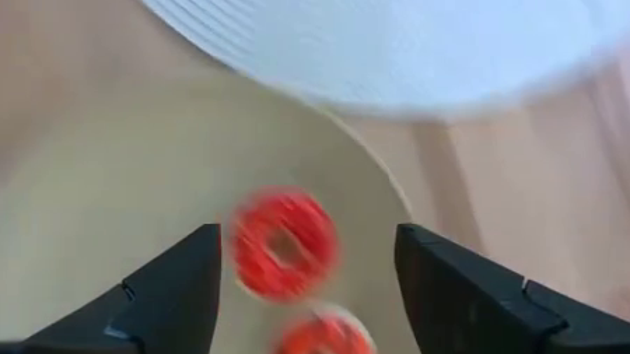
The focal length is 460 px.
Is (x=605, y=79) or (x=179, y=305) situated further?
(x=605, y=79)

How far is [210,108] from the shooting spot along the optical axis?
0.21 meters

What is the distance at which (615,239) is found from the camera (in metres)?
0.24

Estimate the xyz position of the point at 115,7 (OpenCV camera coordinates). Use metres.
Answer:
(-0.096, -0.081, 0.209)

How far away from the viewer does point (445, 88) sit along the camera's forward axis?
9.21 inches

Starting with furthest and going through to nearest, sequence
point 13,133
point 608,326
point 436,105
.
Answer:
point 436,105
point 13,133
point 608,326

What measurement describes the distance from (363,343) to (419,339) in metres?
0.10

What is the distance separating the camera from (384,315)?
0.20 meters

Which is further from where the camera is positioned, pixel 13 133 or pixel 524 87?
pixel 524 87

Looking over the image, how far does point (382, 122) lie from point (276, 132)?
2.10 inches

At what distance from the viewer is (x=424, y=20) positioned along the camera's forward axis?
23.5 cm

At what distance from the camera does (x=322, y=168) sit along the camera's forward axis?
21.2 cm

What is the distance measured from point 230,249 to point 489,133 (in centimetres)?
14.1

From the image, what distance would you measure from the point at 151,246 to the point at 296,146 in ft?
0.26

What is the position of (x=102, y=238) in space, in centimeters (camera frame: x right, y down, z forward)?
(-9.5, 2.7, 19.6)

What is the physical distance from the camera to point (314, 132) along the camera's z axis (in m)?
0.22

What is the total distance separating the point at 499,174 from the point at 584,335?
18.4 centimetres

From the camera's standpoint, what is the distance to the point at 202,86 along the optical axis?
8.39 inches

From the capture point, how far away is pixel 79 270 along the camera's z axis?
0.19 m

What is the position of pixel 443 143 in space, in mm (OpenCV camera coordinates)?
(63, -17, 232)

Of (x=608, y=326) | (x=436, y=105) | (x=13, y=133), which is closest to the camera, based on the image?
(x=608, y=326)

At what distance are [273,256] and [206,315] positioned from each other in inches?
4.09

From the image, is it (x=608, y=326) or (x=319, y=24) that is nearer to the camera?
(x=608, y=326)
